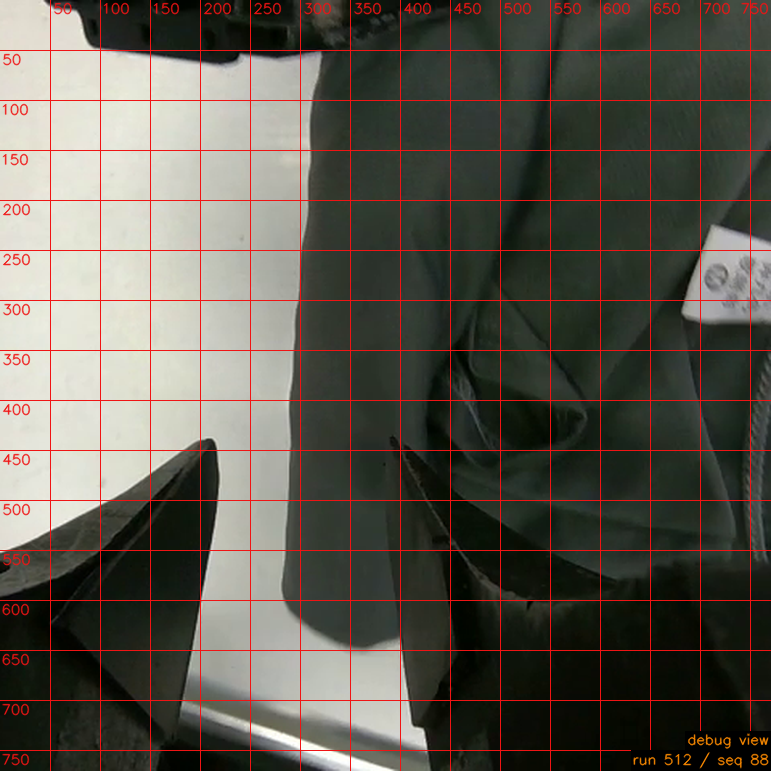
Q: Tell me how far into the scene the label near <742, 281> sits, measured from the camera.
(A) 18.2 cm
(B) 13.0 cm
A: A
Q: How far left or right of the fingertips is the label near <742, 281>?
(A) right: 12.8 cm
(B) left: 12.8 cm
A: A
